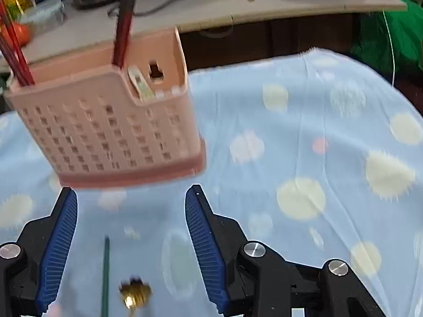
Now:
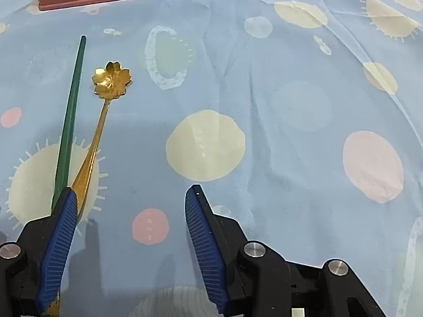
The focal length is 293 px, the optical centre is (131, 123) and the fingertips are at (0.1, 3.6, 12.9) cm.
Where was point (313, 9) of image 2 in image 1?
[314, 187]
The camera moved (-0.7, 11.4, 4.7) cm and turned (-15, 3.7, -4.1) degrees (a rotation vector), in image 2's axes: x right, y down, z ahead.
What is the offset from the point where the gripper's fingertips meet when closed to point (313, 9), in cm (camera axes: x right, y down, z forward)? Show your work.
In image 1: (314, 187)
Lens distortion: too large to triangulate
Estimated depth ~ 21.7 cm
Right of the camera ~ 16.8 cm
Down from the camera ~ -10.5 cm
Offset = (right, down, depth) - fingertips = (16.8, -10.5, 21.7) - (0.1, 3.6, 12.9) = (16.7, -14.1, 8.8) cm
Between the fingers? no
